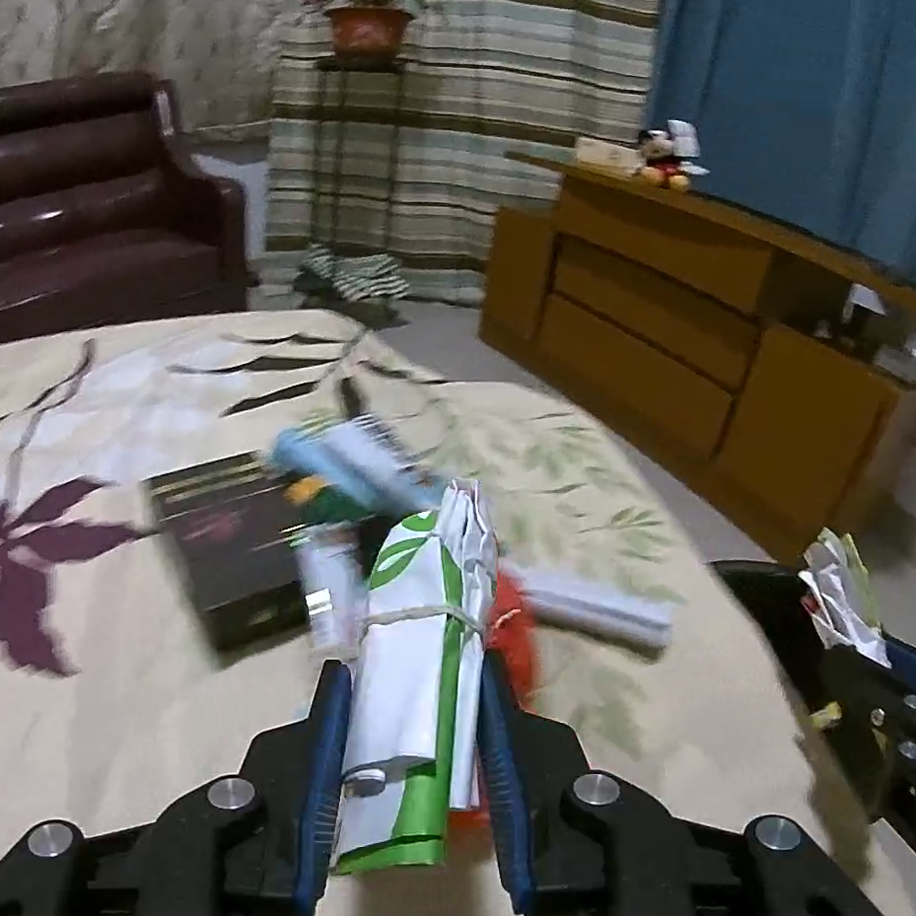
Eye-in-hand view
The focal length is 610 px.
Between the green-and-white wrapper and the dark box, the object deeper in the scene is the dark box.
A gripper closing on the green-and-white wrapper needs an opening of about 0.023m.
